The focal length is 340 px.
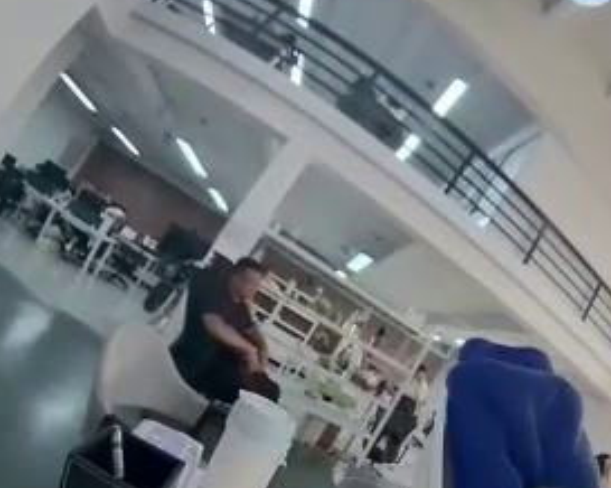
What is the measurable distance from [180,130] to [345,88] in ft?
8.842

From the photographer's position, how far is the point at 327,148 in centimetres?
333.5

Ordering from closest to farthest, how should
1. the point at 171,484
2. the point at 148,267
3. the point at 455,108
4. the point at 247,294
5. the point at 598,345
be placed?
the point at 171,484 → the point at 247,294 → the point at 598,345 → the point at 455,108 → the point at 148,267

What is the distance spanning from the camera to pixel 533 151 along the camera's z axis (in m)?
3.936

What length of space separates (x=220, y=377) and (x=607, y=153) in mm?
5552

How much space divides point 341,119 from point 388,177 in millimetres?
695

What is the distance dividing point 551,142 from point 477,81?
5.326 feet

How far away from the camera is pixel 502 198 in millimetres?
3654

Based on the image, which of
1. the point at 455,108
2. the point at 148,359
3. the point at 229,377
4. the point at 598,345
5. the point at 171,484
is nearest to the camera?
the point at 171,484

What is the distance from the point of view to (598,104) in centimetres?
381.2

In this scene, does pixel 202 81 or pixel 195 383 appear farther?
pixel 202 81

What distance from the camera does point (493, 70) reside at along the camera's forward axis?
13.043 feet

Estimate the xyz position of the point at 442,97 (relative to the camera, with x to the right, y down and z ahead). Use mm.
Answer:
(2158, -2657, 5705)

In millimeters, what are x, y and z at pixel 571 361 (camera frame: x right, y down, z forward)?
(3254, 1294, 3152)

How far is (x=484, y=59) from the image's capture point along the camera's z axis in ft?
12.982

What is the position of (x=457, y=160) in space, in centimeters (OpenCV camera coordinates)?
(169.0, -106.5, 383.0)

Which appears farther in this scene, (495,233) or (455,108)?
(455,108)

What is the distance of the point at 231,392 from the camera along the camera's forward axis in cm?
191.2

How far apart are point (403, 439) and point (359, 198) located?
2.714 meters

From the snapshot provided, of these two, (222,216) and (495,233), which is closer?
(495,233)

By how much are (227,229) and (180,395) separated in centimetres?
208.6

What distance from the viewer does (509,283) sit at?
3.227 metres

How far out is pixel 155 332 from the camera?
1170 millimetres
